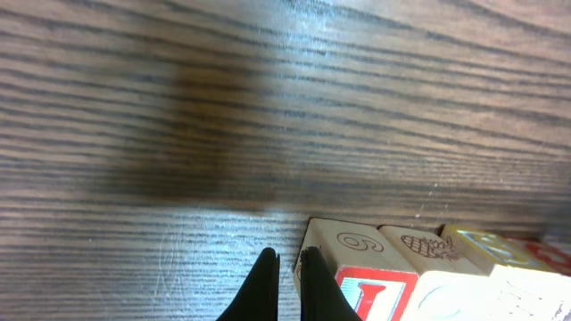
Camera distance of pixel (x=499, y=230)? Approx. 13.4 cm.
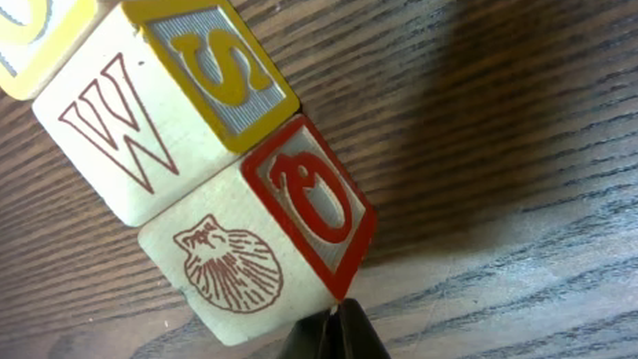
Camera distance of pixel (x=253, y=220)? Approx. 7.9 cm.
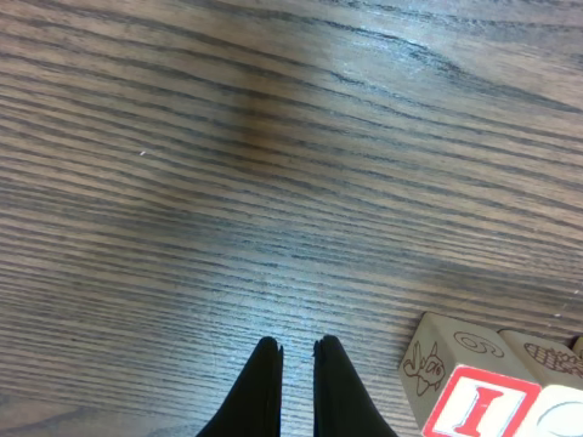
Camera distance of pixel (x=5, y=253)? Approx. 14.0 cm.
